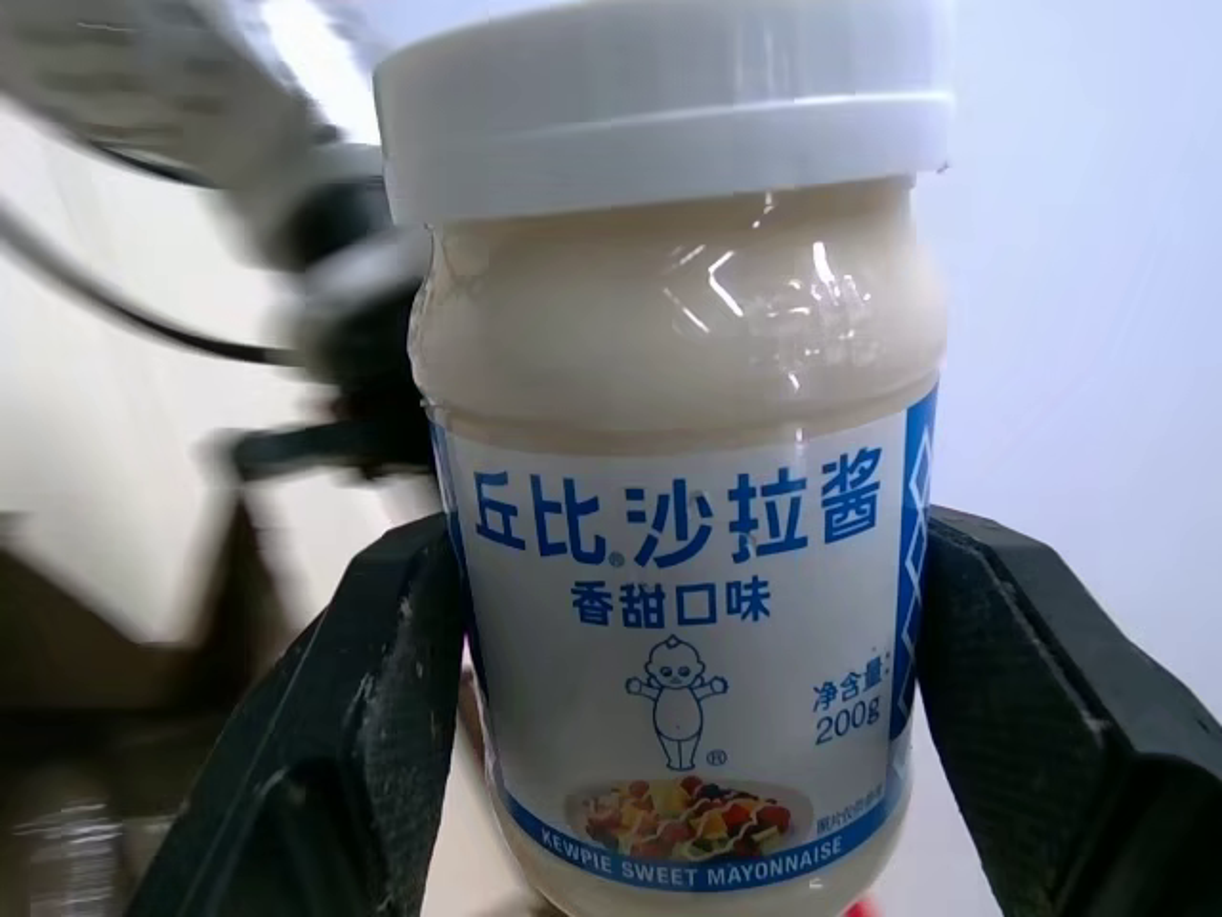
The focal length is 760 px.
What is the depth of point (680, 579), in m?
0.07
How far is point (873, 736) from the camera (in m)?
0.08
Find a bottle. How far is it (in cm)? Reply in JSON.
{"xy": [676, 342], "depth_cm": 6.1}
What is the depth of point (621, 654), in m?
0.07
